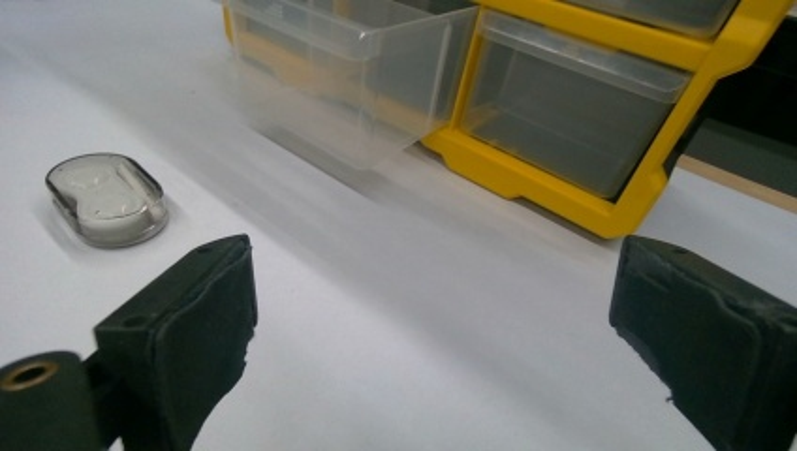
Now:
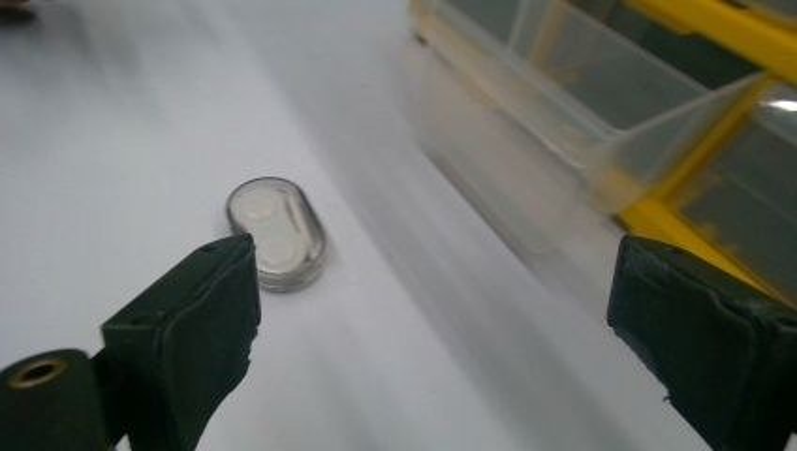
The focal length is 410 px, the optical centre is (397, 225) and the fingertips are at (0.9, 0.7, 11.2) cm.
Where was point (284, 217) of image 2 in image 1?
[116, 181]
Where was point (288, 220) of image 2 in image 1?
[120, 183]
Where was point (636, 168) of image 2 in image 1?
[418, 99]
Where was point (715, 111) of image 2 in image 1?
[460, 39]
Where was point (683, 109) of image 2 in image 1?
[420, 21]
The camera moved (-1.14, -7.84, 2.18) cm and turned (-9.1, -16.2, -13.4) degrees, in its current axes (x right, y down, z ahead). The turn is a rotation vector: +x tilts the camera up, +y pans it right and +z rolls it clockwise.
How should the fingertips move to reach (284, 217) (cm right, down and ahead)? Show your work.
In image 1: (116, 181)
Lens distortion: small
Without the rotation = (116, 181) rotated by (9.1, 16.2, 13.4) degrees = (277, 78)
Disparity in y = 78 - 217 = -139 px
Pixels from centre = 78 - 225 = -147 px
Depth = (focal length * move down - pixels from centre * move ahead) / disparity = (410 * (-7.84) - (-147) * 2.18) / (-139) = (-3214.4 - (-320.46)) / (-139) = -2893.94 / (-139) = 20.8 cm
Right of the camera = (x - centre x) * depth / focal length = (284 - 397) * 20.8 / 410 = -5.7 cm
Down from the camera = (y - centre y) * depth / focal length = (217 - 225) * 20.8 / 410 = -0.4 cm
From the fingertips = (right, down, depth) - fingertips = (-5.7, -0.4, 20.8) - (0.9, 0.7, 11.2) = (-6.6, -1.1, 9.6) cm
If I closed now, would that point be between the fingertips? no
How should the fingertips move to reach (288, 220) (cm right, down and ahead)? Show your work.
In image 1: (120, 183)
Lens distortion: small
Without the rotation = (120, 183) rotated by (9.1, 16.2, 13.4) degrees = (279, 80)
Disparity in y = 80 - 220 = -140 px
Pixels from centre = 80 - 225 = -145 px
Depth = (focal length * move down - pixels from centre * move ahead) / disparity = (410 * (-7.84) - (-145) * 2.18) / (-140) = (-3214.4 - (-316.1)) / (-140) = -2898.3 / (-140) = 20.7 cm
Right of the camera = (x - centre x) * depth / focal length = (288 - 397) * 20.7 / 410 = -5.5 cm
Down from the camera = (y - centre y) * depth / focal length = (220 - 225) * 20.7 / 410 = -0.3 cm
From the fingertips = (right, down, depth) - fingertips = (-5.5, -0.3, 20.7) - (0.9, 0.7, 11.2) = (-6.4, -1.0, 9.5) cm
If I closed now, would that point be between the fingertips? no
